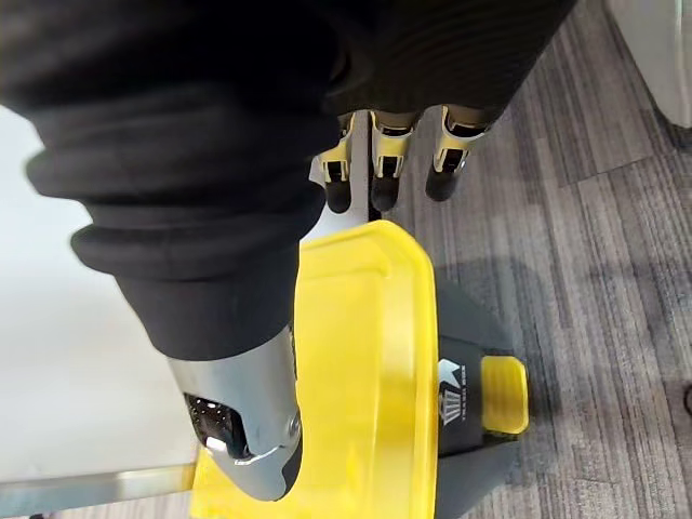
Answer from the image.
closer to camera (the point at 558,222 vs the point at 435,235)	point at 558,222
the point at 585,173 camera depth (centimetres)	58.3
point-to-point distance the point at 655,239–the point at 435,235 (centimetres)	37.8
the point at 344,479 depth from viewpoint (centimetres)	24.1
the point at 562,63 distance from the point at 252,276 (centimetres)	87.4
